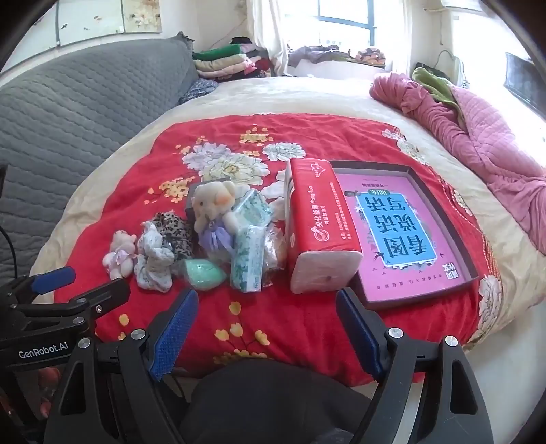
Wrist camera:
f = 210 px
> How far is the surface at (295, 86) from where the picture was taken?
1119 mm
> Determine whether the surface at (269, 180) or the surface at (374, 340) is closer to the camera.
the surface at (374, 340)
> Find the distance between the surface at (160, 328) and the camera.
77 mm
